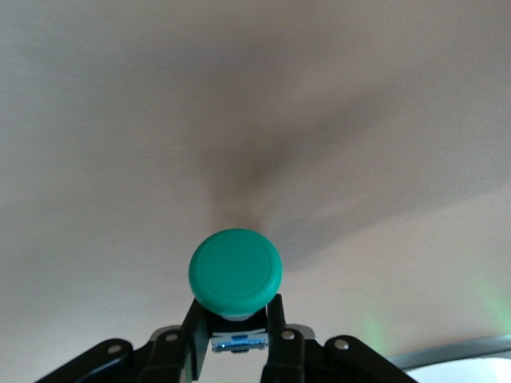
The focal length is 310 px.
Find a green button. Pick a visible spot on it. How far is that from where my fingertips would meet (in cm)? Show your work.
Where the fingertips would meet: at (238, 311), depth ≈ 16.4 cm
Green button: at (235, 273), depth ≈ 12.0 cm
Ahead = object depth − fingertip depth = 12.0 − 16.4 = -4.4 cm
Right of the fingertips ≈ 0.1 cm
Down from the fingertips ≈ -3.2 cm
Straight-line distance = √(ahead² + right² + down²) = √((-4.4)² + 0.1² + (-3.2)²) = 5.4 cm
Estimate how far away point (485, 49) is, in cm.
10.7
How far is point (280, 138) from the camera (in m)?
0.13
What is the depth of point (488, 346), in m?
0.31
